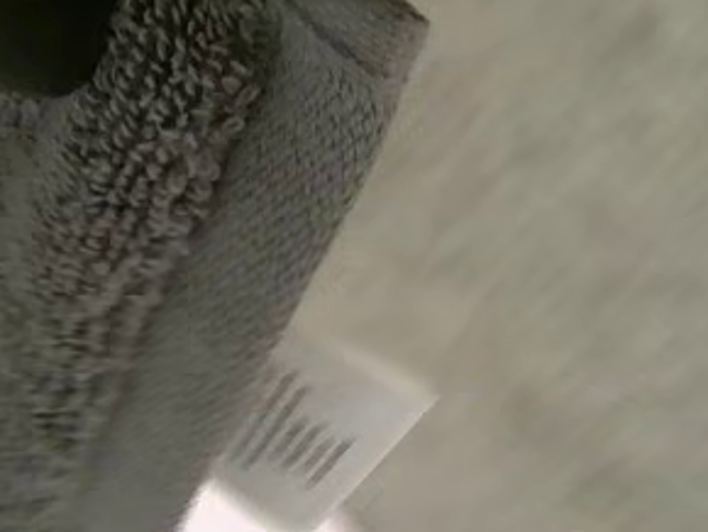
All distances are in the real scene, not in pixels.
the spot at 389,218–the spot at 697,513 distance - 27 centimetres.
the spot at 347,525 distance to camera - 73 centimetres.
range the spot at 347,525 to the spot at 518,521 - 12 centimetres.
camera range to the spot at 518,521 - 71 centimetres.
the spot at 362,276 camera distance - 73 centimetres.
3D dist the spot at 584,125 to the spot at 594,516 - 26 centimetres.
